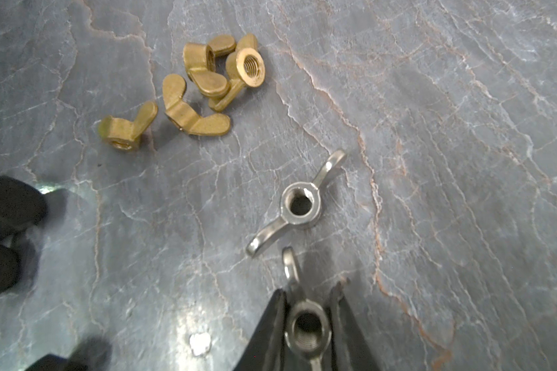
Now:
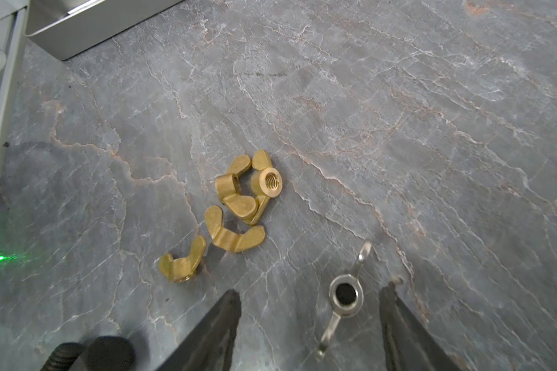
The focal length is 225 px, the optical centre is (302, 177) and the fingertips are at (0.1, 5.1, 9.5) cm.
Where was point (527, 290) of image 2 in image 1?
[494, 255]
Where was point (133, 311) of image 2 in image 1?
[57, 167]
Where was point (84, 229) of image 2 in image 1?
[20, 66]
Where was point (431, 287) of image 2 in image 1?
[396, 227]
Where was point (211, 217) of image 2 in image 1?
[170, 86]
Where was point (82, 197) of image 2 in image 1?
[26, 31]
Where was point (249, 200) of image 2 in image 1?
[220, 78]
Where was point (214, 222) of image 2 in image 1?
[173, 93]
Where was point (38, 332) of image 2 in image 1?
out of view
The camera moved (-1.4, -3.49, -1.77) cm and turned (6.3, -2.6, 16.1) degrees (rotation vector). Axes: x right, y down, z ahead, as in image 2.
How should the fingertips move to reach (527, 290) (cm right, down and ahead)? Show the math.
Same point in image 1: (494, 255)
Lens distortion: small
With the camera's turn undone = (494, 255) rotated by (-6.3, 2.6, -16.1) degrees = (538, 224)
Disparity in y = 224 − 290 = -66 px
Pixels from centre = 224 − 177 = 47 px
Depth = (focal length × move down − pixels from centre × move ahead) / disparity = (225 × (-3.49) − 47 × (-1.77)) / (-66) = (-785.25 − (-83.19)) / (-66) = -702.06 / (-66) = 10.6 cm
Right of the camera ≈ 10.6 cm
Down from the camera ≈ 5.0 cm
Offset = (right, down, depth) − fingertips = (10.6, 5.0, 10.6) − (0.1, 5.1, 9.5) = (10.5, -0.1, 1.1) cm
Between the fingers? no
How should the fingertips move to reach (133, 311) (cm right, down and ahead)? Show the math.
Same point in image 1: (57, 167)
Lens distortion: small, but non-square pixels can throw off triangulation
Depth ≈ 14.2 cm
Right of the camera ≈ -10.7 cm
Down from the camera ≈ 7.9 cm
Offset = (right, down, depth) − fingertips = (-10.7, 7.9, 14.2) − (0.1, 5.1, 9.5) = (-10.8, 2.8, 4.7) cm
Between the fingers? no
